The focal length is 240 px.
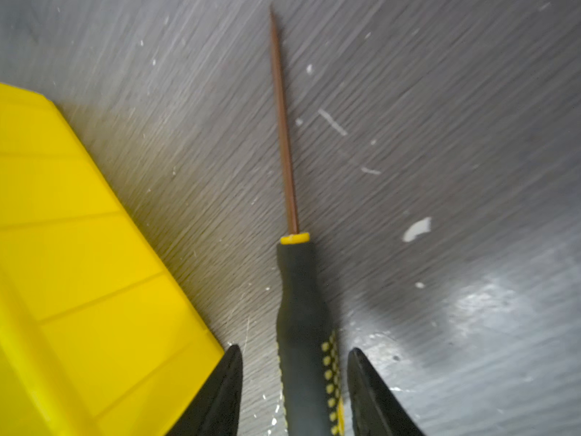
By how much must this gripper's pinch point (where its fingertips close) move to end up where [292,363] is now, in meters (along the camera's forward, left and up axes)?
(0.001, 0.001, -0.003)

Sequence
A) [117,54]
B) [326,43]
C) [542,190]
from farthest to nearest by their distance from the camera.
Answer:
[117,54] → [326,43] → [542,190]

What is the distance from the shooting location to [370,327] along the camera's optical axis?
4.42 inches

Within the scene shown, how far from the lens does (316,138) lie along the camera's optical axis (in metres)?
0.109

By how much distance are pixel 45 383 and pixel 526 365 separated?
0.590ft

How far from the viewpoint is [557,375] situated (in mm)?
86

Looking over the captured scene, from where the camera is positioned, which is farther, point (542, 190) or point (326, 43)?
point (326, 43)

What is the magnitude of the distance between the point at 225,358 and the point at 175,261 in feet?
0.289

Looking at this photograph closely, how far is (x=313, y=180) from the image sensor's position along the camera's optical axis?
0.367ft

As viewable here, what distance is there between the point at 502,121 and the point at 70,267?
0.624ft

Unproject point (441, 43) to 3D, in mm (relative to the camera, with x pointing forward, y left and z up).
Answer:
(85, -55, 59)

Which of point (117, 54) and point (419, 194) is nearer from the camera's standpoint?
point (419, 194)

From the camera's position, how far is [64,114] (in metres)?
0.178

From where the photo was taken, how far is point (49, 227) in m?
0.123

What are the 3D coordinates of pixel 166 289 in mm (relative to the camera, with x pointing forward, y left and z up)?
(150, 75, -40)

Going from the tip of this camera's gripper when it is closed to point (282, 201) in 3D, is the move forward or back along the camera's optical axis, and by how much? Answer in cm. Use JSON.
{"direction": "forward", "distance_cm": 2.6}

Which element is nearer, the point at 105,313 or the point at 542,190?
the point at 542,190

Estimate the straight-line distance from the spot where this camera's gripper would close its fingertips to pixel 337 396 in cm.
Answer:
2.3

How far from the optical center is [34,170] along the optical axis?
0.136 metres

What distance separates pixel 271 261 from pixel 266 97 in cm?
7.5

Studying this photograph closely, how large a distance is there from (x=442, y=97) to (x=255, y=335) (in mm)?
140

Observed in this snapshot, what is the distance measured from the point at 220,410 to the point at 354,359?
1.78 inches

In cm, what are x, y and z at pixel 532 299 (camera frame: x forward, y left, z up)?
(8.6, -8.9, -2.8)

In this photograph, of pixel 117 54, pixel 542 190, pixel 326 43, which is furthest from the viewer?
pixel 117 54

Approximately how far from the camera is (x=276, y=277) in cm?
12.8

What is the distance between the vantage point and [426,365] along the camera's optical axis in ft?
0.344

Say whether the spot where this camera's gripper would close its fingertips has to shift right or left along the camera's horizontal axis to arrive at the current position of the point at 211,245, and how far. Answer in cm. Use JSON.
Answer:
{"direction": "left", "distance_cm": 4.8}
